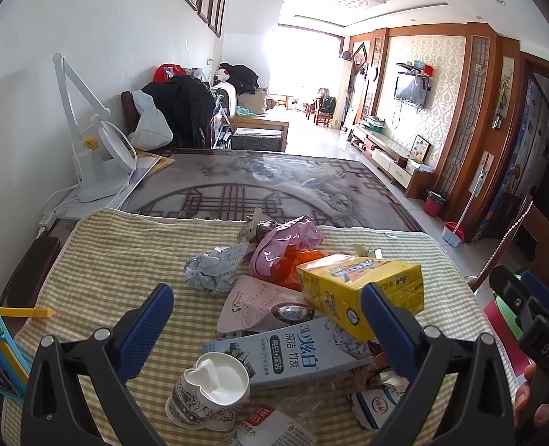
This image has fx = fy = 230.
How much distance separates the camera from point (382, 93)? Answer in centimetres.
325.9 cm

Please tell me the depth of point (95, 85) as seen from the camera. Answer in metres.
0.418 m

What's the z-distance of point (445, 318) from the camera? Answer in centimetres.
27.0 cm

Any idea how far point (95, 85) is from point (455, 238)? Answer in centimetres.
266.9 cm

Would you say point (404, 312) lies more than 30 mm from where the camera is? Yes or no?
Yes

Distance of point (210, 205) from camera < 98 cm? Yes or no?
Yes

